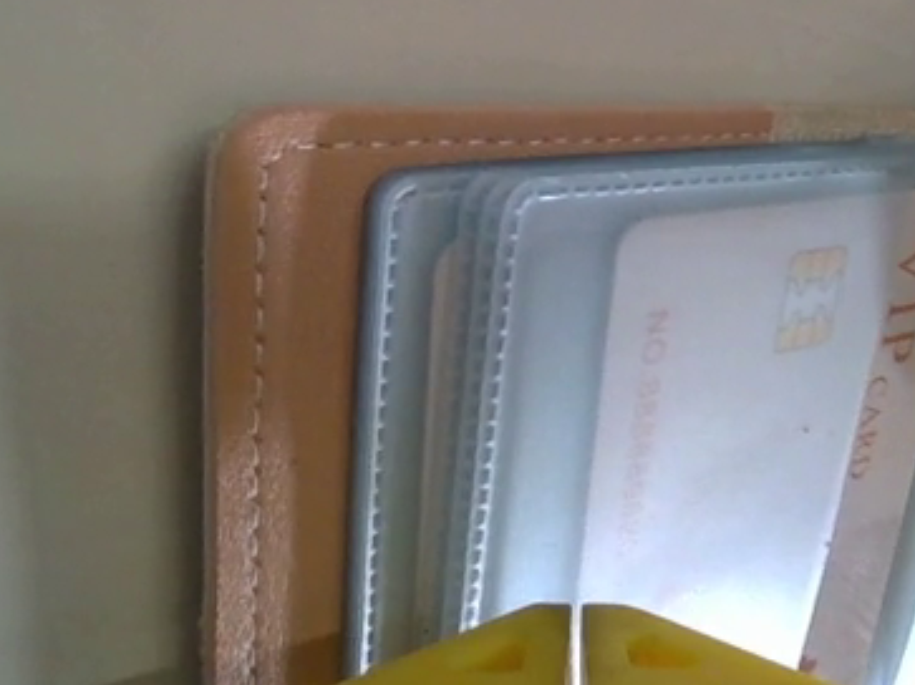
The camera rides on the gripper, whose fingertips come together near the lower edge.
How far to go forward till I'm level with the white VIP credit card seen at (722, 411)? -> approx. 0.8 in
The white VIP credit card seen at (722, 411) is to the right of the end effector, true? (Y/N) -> Y
